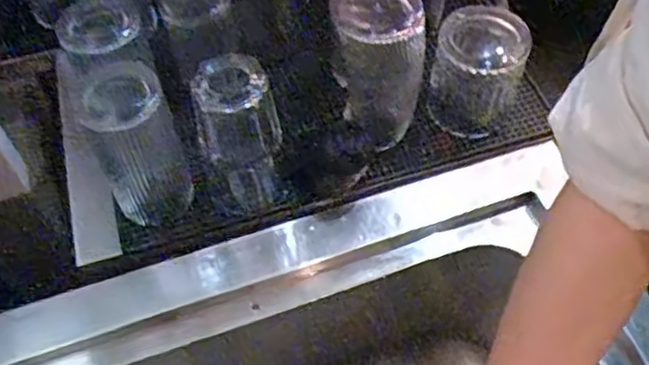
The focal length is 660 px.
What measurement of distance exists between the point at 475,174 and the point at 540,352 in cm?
24.3

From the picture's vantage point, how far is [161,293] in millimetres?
565

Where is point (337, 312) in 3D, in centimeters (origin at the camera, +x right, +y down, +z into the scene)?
(1.4, 13.8, 70.5)

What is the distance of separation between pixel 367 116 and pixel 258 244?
0.511ft

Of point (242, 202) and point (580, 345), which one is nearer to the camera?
point (580, 345)

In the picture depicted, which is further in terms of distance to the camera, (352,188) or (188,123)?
(352,188)

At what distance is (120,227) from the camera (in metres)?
0.587

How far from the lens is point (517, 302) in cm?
43.3

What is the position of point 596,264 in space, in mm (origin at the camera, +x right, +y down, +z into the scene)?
(166, 50, 406)

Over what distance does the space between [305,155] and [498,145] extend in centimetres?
19.3

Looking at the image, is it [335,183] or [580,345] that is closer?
[580,345]

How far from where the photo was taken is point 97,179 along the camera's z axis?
56.0 cm

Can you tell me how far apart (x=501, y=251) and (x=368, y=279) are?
5.09 inches

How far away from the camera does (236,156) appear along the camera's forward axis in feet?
1.870

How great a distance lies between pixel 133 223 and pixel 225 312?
0.116 m

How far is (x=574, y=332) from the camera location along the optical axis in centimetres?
41.3

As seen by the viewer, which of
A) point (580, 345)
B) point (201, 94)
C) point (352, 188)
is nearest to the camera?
point (580, 345)

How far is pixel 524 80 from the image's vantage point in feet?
2.082

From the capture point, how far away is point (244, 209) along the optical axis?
59.8cm

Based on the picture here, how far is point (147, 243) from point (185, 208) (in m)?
0.049

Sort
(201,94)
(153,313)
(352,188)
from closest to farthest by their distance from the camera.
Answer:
1. (201,94)
2. (153,313)
3. (352,188)

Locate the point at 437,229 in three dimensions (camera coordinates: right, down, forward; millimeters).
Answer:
(103, 43, 605)

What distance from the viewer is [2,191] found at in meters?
0.824
